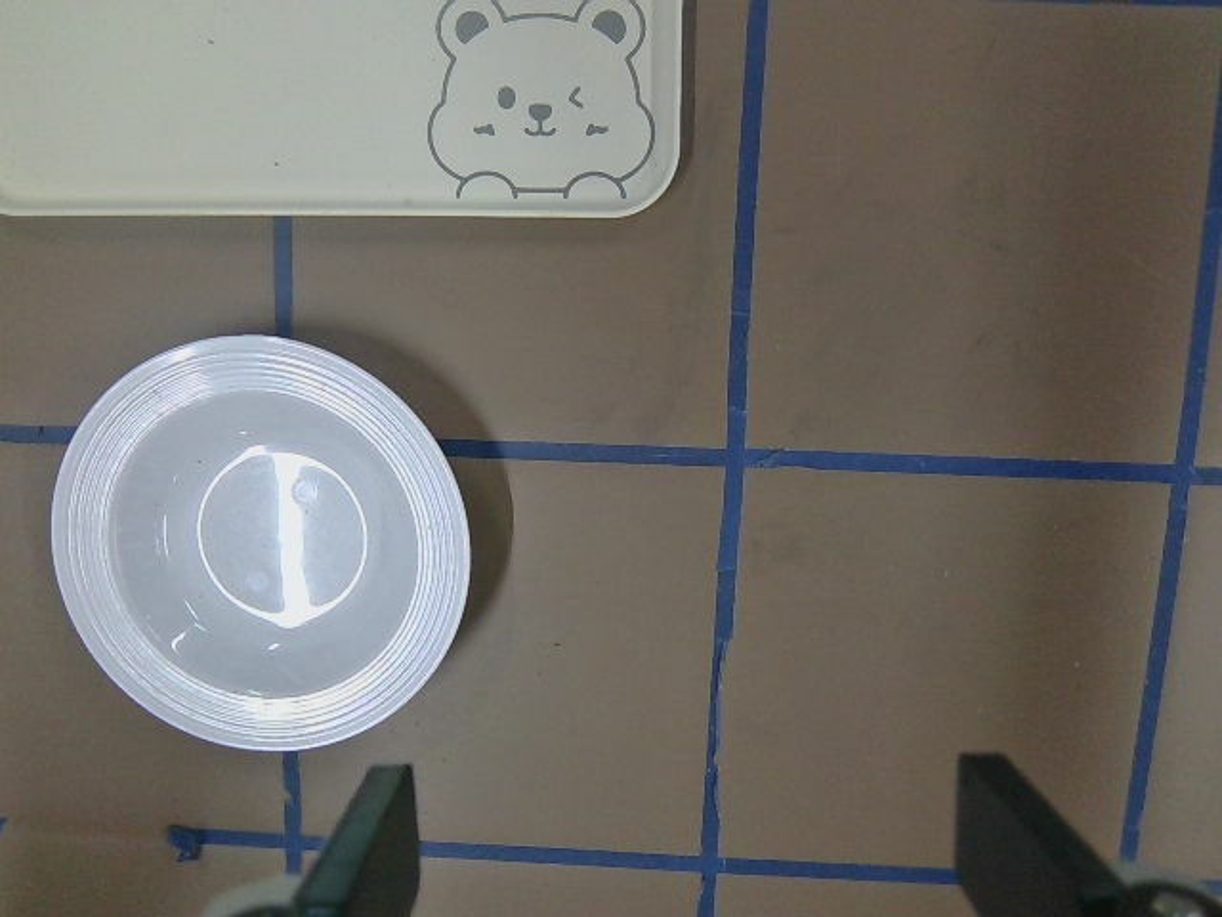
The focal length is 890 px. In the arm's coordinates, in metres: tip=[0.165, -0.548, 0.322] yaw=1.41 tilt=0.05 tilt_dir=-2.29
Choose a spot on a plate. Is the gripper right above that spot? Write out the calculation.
Plate: at (260, 545)
Going straight down, the gripper lands at: (662, 511)
Offset right in the image: about -0.223 m
Offset up in the image: about -0.014 m
Image right, in the arm's axes = (cos(yaw), sin(yaw)) = (cos(1.41), sin(1.41)) = (0.160, 0.987)
Image up, in the arm's axes = (-sin(yaw), cos(yaw)) = (-0.987, 0.160)
Move = offset right * image right + offset up * image up = -0.223 * (0.160, 0.987) + (-0.014) * (-0.987, 0.160) = (-0.022, -0.222) m
New position = tip + move = (0.165, -0.548) + (-0.022, -0.222) = (0.143, -0.770) m
Distance to move = sqrt((-0.022)^2 + (-0.222)^2) = 0.223 m
Lined up (within 0.02 m)? 0.223 >= 0.02, so no
